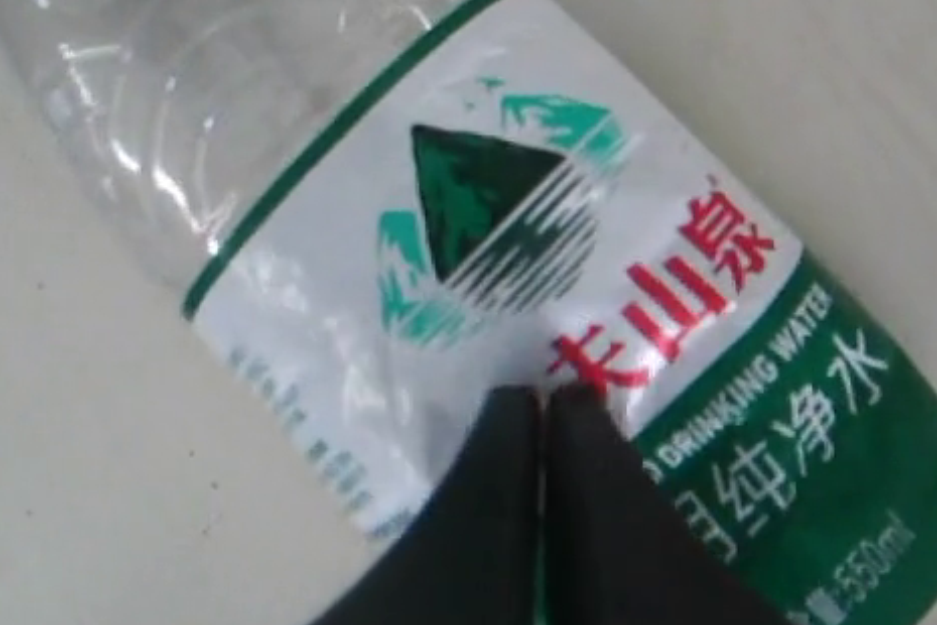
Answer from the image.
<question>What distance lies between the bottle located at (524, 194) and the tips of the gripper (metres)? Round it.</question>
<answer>0.03 metres</answer>
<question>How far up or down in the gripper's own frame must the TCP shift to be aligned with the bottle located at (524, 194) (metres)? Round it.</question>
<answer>up by 0.03 metres</answer>
